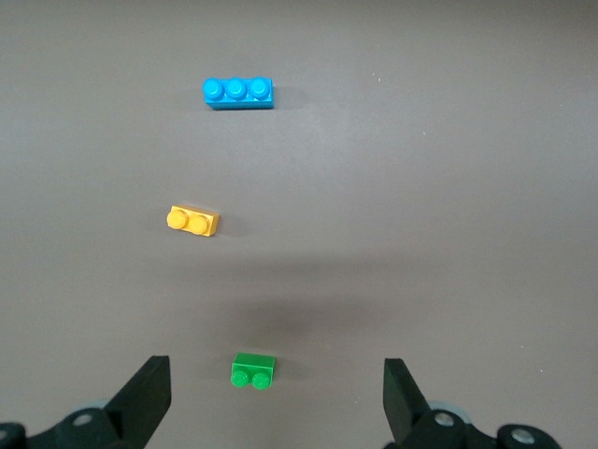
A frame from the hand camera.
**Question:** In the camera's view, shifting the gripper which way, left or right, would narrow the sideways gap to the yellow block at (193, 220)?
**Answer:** left

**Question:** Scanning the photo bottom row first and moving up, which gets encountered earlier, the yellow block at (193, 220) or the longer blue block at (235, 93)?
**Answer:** the yellow block

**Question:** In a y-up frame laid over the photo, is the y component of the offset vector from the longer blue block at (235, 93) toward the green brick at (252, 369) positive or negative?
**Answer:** negative

